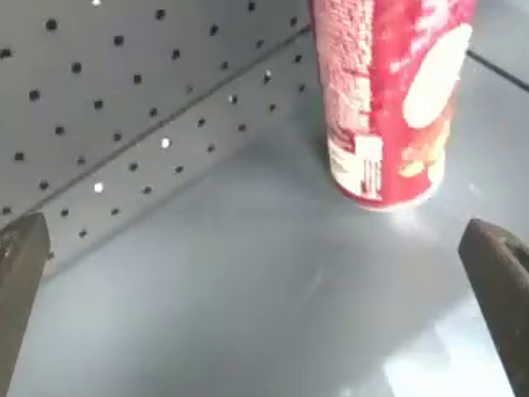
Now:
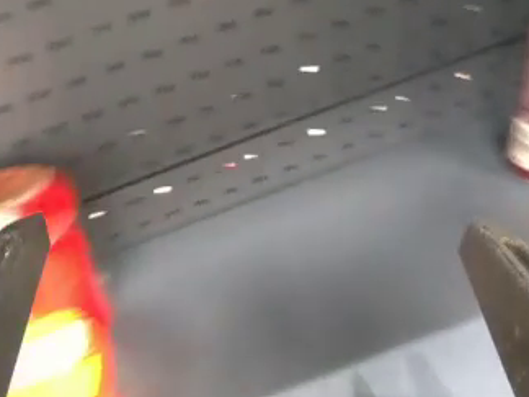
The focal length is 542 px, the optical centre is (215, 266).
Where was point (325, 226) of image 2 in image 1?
[138, 301]
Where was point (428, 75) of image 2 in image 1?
[222, 92]
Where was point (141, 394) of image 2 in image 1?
out of view
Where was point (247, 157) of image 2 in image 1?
hidden
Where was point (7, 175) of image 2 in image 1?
out of view
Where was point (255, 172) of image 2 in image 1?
hidden
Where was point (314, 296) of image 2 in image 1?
out of view
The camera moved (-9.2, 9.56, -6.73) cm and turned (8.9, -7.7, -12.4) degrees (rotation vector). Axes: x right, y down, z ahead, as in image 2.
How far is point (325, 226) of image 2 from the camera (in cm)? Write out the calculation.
Match in image 1: (138, 301)
Lens distortion: small
With the camera's turn undone = (138, 301) rotated by (-8.9, 7.7, 12.4) degrees = (195, 376)
Parallax in y = 376 − 226 = 150 px
Pixels from centre = 376 − 266 = 110 px
Depth = (focal length × move down − pixels from centre × move ahead) ÷ parallax = (542 × 9.56 − 110 × (-6.73)) ÷ 150 = (5181.52 − (-740.3)) ÷ 150 = 5921.82 ÷ 150 = 39.5 cm
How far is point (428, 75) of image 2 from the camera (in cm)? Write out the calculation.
Match in image 1: (222, 92)
Lens distortion: small
With the camera's turn undone = (222, 92) rotated by (-8.9, 7.7, 12.4) degrees = (321, 192)
Parallax in y = 192 − 75 = 117 px
Pixels from centre = 192 − 266 = -74 px
Depth = (focal length × move down − pixels from centre × move ahead) ÷ parallax = (542 × 9.56 − (-74) × (-6.73)) ÷ 117 = (5181.52 − 498.02) ÷ 117 = 4683.5 ÷ 117 = 40.0 cm
